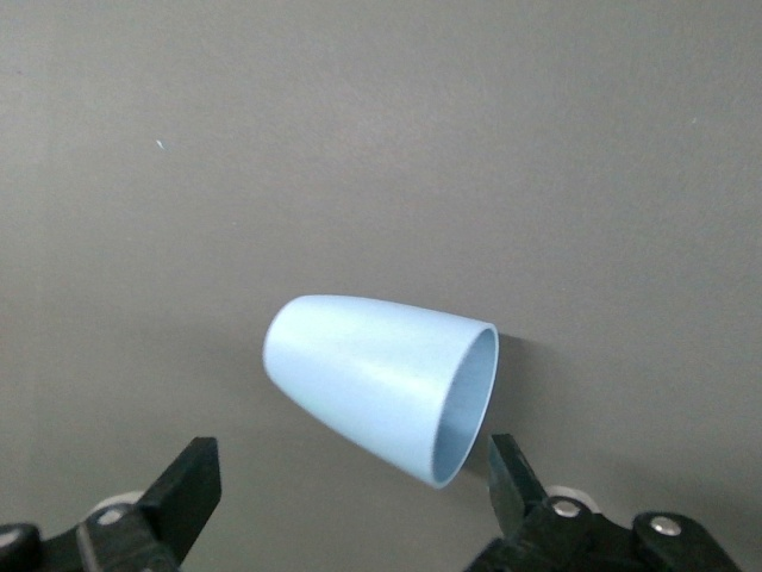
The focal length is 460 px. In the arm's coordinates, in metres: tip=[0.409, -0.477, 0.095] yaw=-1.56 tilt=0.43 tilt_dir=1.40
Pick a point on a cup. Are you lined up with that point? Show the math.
Cup: at (381, 386)
Where the gripper would land: (387, 441)
Offset right in the picture ≈ -0.003 m
Offset up in the picture ≈ 0.023 m
Picture right, in the arm's axes = (cos(yaw), sin(yaw)) = (cos(-1.56), sin(-1.56)) = (0.011, -1.000)
Picture up, in the arm's axes = (-sin(yaw), cos(yaw)) = (1.000, 0.011)
Move = offset right × picture right + offset up × picture up = -0.003 × (0.011, -1.000) + 0.023 × (1.000, 0.011) = (0.023, 0.003) m
Goal = tip + move = (0.409, -0.477) + (0.023, 0.003) = (0.432, -0.474) m
Length of the move = √(0.023² + 0.003²) = 0.023 m
Lined up (within 0.02 m)? 0.023 ≥ 0.02, so no
